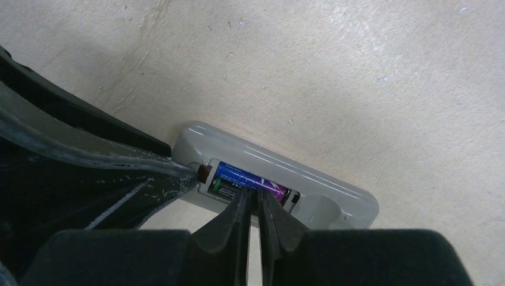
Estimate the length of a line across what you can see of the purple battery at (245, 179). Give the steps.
Actual size ≈ 4.2 cm
Edge pixels: (217, 168), (284, 195)
Apparent size = √((284 - 217)² + (195 - 168)²) = 72 px
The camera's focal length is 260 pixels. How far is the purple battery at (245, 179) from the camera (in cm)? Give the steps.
Distance from the camera = focal length × actual size / apparent size = 260 × 4.2 / 72 = 15.2 cm
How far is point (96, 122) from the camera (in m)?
0.105
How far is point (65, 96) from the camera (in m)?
0.096
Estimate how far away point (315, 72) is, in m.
0.155
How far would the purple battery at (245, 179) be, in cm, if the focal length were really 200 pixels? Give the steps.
Distance from the camera = focal length × actual size / apparent size = 200 × 4.2 / 72 = 11.7 cm
